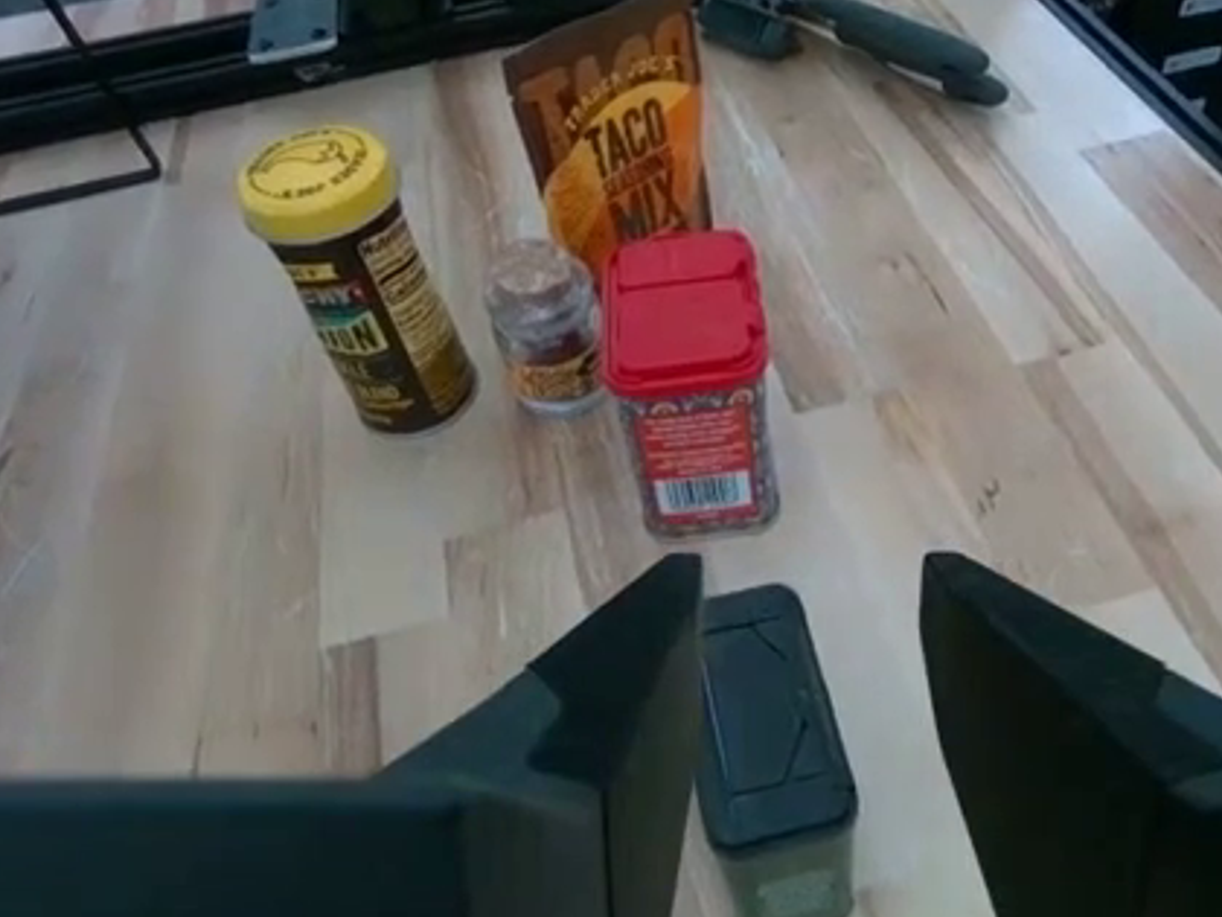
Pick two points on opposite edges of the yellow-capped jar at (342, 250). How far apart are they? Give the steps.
Physical size ≈ 11.3 cm
Opposite edges: (297, 132), (411, 431)
Apparent size = √((411 - 297)² + (431 - 132)²) = 320 px
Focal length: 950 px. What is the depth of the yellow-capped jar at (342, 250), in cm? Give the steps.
Depth = focal length · physical size / apparent size = 950 · 11.3 / 320 = 33.5 cm
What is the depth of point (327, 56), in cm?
53.6
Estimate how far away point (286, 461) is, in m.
0.364
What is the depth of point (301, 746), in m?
0.289
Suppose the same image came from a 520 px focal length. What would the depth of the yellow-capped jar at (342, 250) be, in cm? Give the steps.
Depth = focal length · physical size / apparent size = 520 · 11.3 / 320 = 18.4 cm
